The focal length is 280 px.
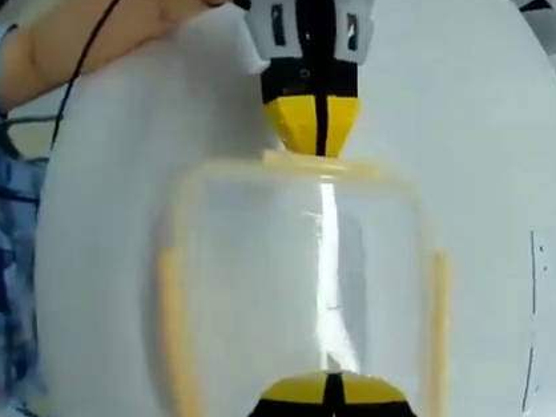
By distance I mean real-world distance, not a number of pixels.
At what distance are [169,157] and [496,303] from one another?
36.7cm

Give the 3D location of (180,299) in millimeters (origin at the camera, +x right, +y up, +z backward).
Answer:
(-69, -59, -177)

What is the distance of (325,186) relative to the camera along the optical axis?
0.220 m

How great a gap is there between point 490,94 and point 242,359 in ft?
1.614

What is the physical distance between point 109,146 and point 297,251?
17.3 centimetres

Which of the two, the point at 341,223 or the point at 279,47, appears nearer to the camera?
the point at 279,47

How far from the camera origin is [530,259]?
0.272 meters

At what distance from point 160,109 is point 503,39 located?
0.777m

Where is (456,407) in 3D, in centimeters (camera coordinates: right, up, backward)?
(18.5, -21.2, -19.7)

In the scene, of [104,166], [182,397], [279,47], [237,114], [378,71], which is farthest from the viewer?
[378,71]

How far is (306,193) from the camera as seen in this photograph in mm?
215

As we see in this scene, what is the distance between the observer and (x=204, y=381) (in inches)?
6.52

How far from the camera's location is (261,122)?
0.727 ft

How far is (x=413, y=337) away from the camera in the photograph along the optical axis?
0.675ft

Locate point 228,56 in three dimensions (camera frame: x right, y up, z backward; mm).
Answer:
(-52, 142, -232)

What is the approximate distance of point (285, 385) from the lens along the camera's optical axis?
0.085 m

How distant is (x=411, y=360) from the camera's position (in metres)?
0.200

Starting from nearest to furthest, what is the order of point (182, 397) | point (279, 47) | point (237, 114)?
point (279, 47) < point (182, 397) < point (237, 114)

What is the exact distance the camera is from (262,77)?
13.4 cm

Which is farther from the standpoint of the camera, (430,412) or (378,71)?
(378,71)

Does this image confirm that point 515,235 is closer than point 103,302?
No

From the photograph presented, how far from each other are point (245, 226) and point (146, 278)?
0.264 feet

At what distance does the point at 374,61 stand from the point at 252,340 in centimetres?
30.2
